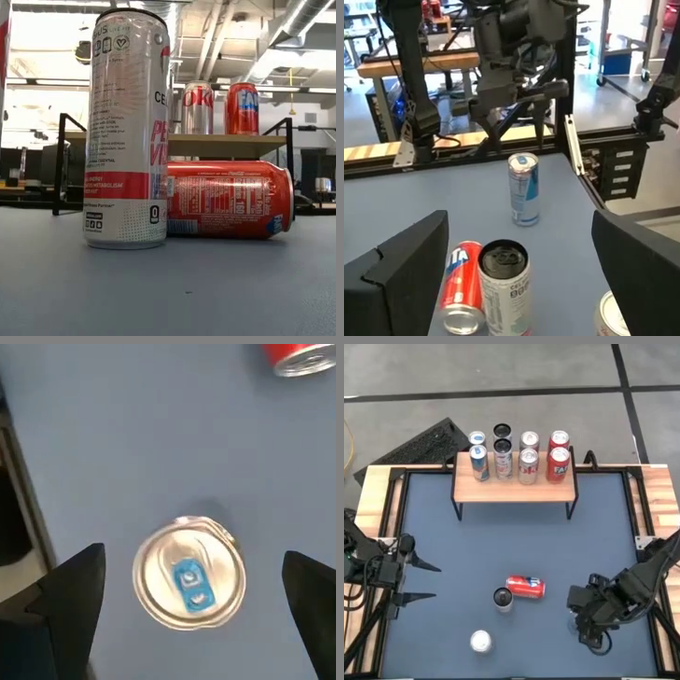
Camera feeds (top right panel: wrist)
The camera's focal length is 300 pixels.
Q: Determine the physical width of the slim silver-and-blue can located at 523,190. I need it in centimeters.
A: 5.1 centimeters or so.
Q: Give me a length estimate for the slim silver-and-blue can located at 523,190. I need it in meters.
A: It's about 0.139 meters long.
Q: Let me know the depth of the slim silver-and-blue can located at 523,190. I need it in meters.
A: The camera is 0.526 meters from the slim silver-and-blue can located at 523,190.
